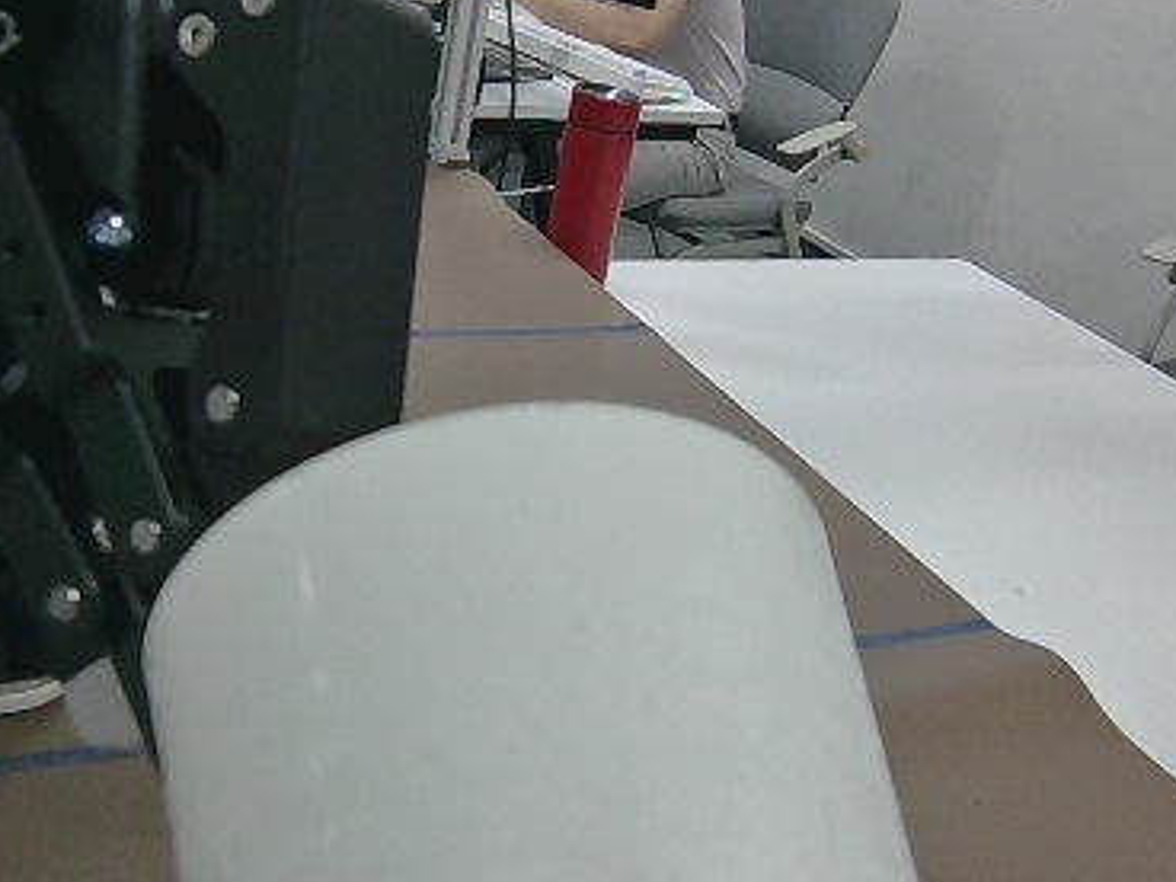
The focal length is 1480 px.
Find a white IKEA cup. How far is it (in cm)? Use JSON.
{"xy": [535, 826], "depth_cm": 12.4}
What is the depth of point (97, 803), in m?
0.59
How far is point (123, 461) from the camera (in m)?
0.19
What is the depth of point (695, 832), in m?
0.12
